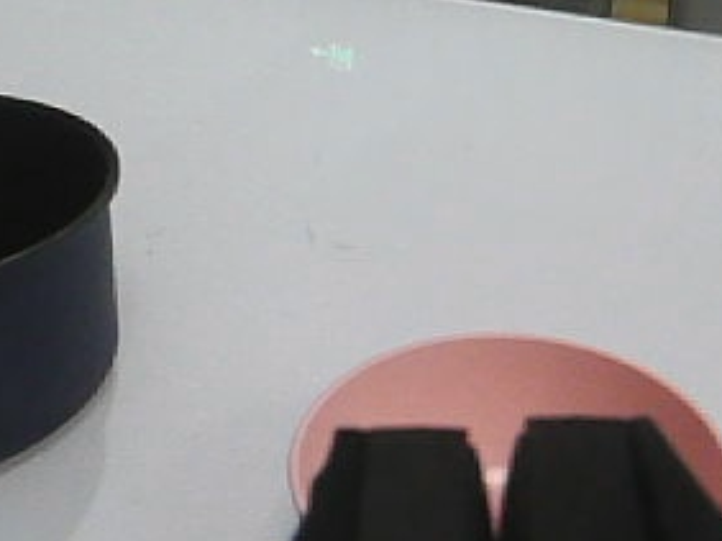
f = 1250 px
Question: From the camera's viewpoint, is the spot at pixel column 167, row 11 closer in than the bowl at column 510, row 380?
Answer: no

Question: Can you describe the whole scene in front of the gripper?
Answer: A pale grey or white table fills most of the view, with a few faint marks and a small patch of greenish light on it. A dark pot-like container is partly visible at the left, and the gripper's two dark fingers are over a pink bowl at the bottom.

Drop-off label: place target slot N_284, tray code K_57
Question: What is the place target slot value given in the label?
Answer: N_284

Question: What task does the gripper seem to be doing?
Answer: Reaching into or over a pink bowl

